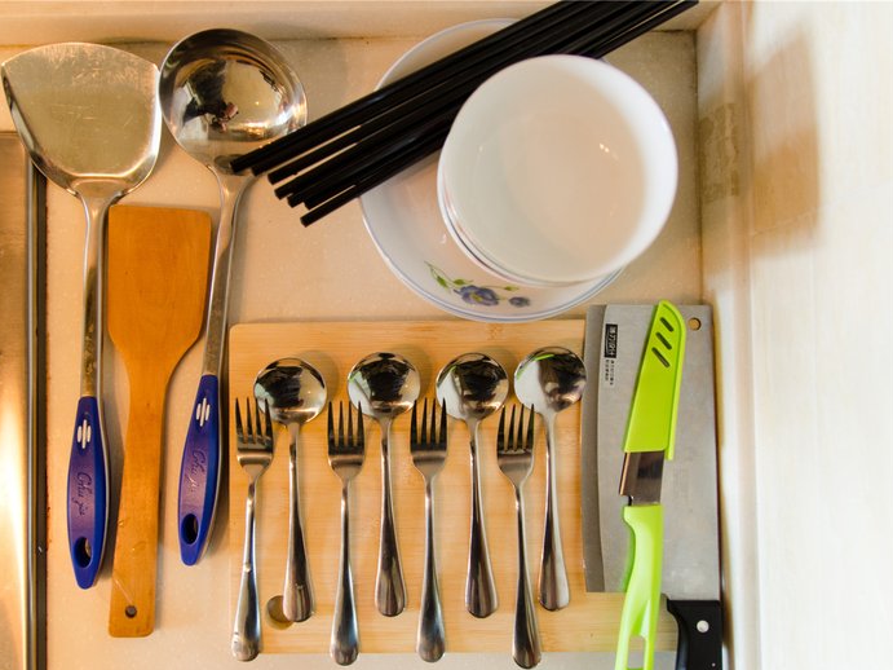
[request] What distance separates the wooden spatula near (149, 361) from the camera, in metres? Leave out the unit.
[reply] 0.603
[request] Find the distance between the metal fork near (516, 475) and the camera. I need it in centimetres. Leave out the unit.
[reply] 59.1
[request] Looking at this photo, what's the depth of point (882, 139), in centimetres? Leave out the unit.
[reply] 44.1
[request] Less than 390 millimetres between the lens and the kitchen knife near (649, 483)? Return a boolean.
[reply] False
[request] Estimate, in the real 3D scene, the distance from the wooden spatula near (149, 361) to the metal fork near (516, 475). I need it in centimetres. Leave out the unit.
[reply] 27.4
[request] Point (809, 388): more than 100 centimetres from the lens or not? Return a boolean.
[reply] False
